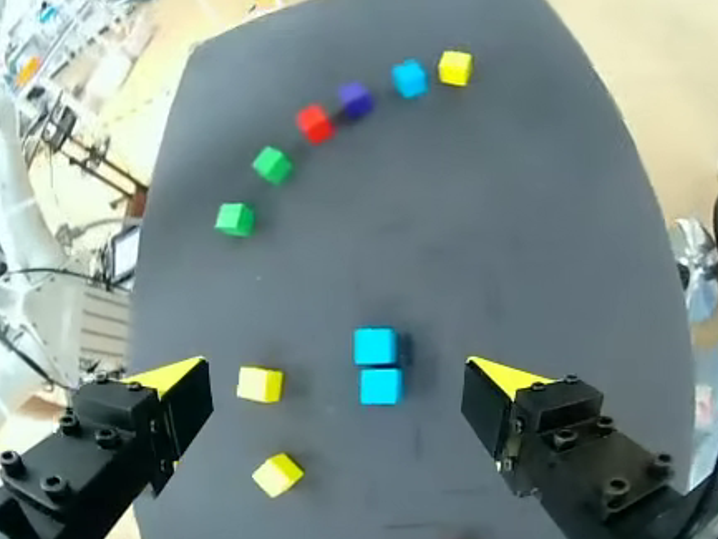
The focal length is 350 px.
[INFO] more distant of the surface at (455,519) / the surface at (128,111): The surface at (128,111)
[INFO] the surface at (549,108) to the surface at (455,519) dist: 17.7in
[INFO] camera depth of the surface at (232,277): 15.4in
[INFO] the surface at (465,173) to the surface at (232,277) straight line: 11.2in
